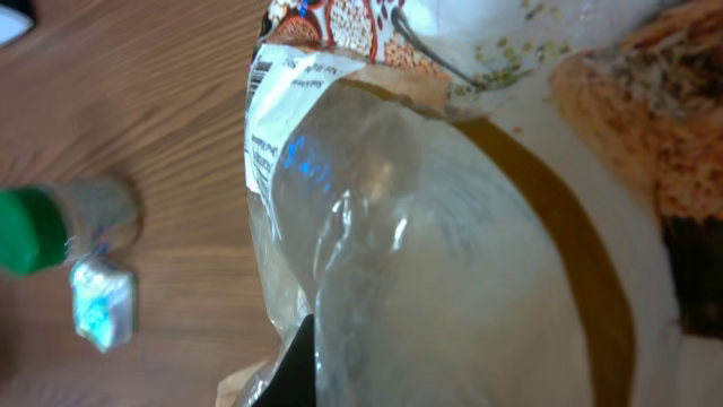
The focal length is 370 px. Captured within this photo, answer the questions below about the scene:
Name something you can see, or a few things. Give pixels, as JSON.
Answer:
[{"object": "white printed label", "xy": [266, 124]}]

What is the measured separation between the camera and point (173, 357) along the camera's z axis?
1.156 feet

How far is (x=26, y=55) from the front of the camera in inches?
13.95

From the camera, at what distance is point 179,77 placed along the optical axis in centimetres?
28.2

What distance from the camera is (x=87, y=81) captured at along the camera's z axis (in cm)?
32.6

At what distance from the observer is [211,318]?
1.046ft

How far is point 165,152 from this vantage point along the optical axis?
11.92 inches

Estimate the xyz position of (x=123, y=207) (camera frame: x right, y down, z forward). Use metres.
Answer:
(-0.201, 0.005, 0.312)

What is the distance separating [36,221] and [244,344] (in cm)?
17.7

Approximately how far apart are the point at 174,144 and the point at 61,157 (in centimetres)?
16.3

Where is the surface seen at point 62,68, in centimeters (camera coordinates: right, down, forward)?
(-27.4, -12.4, 33.7)

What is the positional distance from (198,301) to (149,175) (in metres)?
0.117

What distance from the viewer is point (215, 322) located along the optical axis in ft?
1.044

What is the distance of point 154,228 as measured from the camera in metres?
0.327

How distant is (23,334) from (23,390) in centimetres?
9.7

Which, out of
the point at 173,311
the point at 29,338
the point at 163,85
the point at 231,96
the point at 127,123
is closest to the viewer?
the point at 231,96

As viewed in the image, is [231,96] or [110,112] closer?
[231,96]

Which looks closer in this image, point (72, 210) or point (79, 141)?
point (72, 210)
